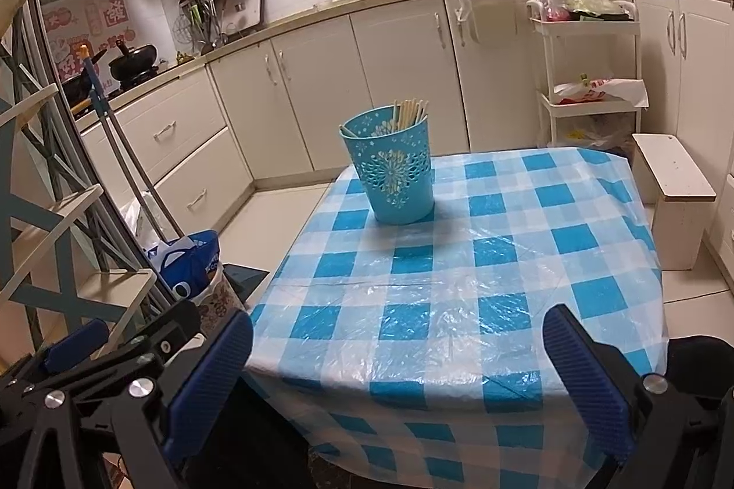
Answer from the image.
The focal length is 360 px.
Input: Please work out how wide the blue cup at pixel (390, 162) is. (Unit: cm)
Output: 11.8cm or so.
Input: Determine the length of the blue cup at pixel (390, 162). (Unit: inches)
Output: About 7.6in.
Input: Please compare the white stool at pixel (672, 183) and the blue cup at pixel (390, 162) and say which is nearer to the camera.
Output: The blue cup is nearer the lens.
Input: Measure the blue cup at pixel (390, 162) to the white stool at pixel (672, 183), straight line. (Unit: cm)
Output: 79.8cm or so.
